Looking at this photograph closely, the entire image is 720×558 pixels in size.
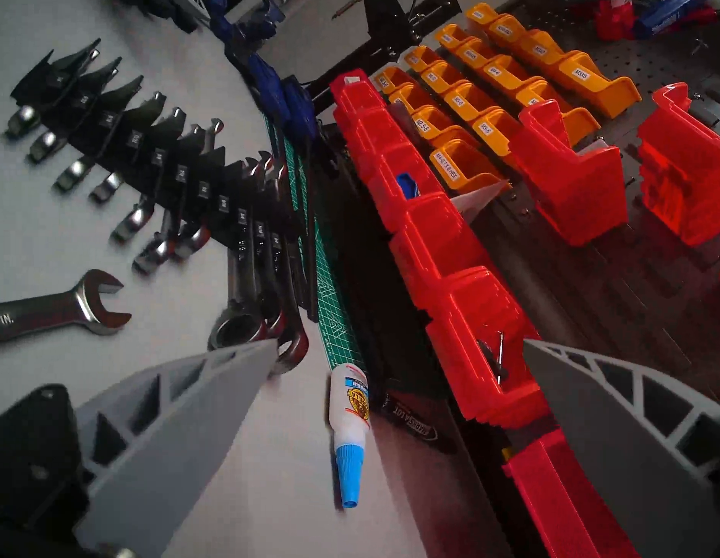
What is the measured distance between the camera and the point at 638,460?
5.9 cm

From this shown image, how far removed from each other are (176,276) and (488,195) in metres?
0.334

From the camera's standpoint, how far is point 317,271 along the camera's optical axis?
0.405 m

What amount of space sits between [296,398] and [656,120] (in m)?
0.386

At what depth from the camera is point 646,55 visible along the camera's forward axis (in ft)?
1.535

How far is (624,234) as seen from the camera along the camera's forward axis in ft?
1.308

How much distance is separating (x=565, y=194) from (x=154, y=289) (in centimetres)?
35.4

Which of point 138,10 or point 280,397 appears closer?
point 280,397

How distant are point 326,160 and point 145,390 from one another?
1.893ft

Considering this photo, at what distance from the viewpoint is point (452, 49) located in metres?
0.623

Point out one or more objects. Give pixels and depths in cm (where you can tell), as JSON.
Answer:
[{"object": "loose wrench", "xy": [13, 325]}, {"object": "glue bottle", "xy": [347, 419], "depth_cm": 26.5}]

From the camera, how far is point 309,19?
1.902m

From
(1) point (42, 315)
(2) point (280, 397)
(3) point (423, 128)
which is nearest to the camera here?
(1) point (42, 315)

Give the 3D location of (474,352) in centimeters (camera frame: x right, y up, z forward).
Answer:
(8.3, -5.5, 26.7)

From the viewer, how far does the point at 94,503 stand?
0.050 meters

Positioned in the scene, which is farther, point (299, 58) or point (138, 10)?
point (299, 58)

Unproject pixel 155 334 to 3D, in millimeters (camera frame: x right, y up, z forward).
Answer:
(-105, -29, 194)

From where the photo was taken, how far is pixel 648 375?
69mm
